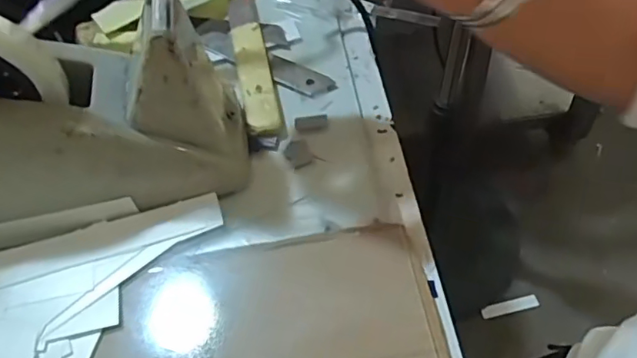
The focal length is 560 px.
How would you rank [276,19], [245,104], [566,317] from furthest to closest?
[566,317], [276,19], [245,104]

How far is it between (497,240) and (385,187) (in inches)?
32.98

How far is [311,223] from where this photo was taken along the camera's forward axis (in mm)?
293

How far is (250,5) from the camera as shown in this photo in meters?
0.396

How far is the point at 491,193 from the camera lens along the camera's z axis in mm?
1096

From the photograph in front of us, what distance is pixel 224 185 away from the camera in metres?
0.302

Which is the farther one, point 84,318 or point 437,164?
point 437,164

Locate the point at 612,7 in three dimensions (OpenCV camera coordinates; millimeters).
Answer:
(144, -84, 273)

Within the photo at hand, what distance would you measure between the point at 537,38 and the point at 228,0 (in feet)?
0.699

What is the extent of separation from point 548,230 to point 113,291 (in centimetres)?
97.8

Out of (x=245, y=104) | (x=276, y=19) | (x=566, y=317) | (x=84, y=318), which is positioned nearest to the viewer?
(x=84, y=318)

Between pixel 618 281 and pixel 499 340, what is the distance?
0.836 ft

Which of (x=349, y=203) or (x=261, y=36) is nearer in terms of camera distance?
(x=349, y=203)

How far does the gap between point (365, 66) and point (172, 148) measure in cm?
14.0

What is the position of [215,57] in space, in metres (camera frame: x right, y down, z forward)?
(-0.069, -0.082, 0.374)

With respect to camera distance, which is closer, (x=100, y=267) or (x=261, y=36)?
(x=100, y=267)

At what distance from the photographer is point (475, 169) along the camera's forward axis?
1.129 metres

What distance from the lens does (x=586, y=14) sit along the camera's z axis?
0.276m

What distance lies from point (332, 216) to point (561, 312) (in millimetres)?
874

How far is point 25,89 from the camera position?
0.838 feet

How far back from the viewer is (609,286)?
103.0 centimetres

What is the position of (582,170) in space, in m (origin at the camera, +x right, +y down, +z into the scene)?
(0.522, -0.017, 1.103)

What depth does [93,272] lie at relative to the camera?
0.277 meters
